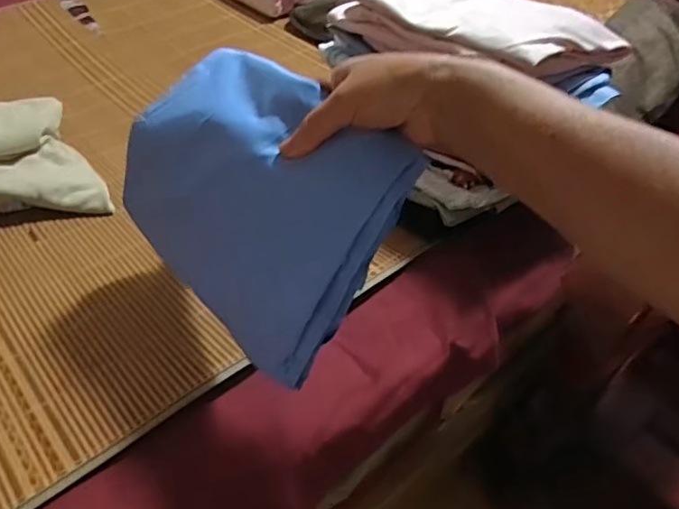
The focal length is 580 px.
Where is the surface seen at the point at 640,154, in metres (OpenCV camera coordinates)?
(0.152, -0.051, 0.316)

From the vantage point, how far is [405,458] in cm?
67.3

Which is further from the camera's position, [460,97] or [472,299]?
[472,299]

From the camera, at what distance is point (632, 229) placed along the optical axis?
32.4 cm

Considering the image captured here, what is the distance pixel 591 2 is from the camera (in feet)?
3.10

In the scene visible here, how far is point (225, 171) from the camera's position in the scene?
44.2cm

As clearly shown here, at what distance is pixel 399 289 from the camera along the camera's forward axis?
0.63m

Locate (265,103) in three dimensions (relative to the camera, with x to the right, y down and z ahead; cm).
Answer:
(-5.8, -11.7, 43.9)

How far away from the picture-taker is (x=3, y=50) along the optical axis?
94.5cm

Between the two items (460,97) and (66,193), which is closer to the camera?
(460,97)

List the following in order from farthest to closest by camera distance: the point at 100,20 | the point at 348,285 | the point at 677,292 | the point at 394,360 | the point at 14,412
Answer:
the point at 100,20 > the point at 394,360 > the point at 14,412 > the point at 348,285 > the point at 677,292

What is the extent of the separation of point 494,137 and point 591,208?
68 mm

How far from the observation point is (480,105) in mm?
357

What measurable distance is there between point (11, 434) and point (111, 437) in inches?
3.34

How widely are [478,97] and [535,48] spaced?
0.25 meters

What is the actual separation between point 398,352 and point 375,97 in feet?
0.92

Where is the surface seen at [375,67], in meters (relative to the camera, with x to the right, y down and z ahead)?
(0.022, -0.122, 0.378)

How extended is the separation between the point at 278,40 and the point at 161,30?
23.1cm

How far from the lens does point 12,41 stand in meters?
0.96

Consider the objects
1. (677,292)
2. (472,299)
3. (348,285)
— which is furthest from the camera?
(472,299)

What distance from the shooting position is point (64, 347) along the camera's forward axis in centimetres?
53.0

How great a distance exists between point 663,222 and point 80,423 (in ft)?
1.45

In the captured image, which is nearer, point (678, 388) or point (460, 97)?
point (460, 97)
